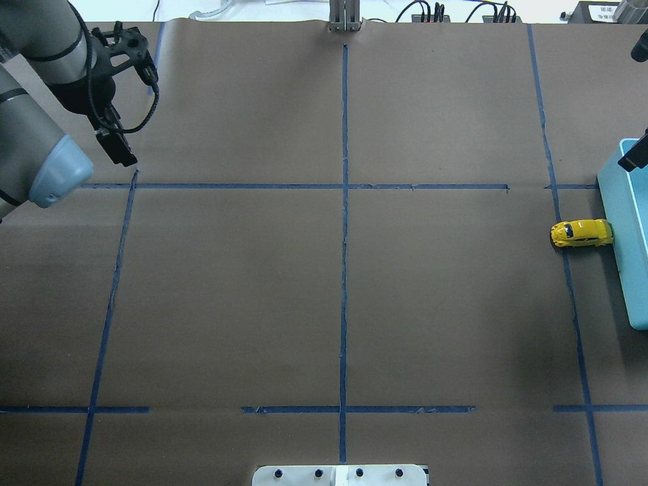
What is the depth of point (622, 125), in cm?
94.8
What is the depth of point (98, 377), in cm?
76.9
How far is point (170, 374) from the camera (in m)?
0.77
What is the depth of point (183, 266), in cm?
83.7
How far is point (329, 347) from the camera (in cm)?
79.1
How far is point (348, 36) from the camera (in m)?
1.02
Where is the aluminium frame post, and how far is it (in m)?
(344, 15), 0.993 m
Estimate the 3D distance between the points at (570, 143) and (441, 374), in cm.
52.5
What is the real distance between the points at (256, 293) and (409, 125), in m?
0.44
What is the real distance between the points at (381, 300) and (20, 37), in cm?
60.4
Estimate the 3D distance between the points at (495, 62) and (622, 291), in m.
0.53
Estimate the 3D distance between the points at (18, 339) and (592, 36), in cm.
126.5
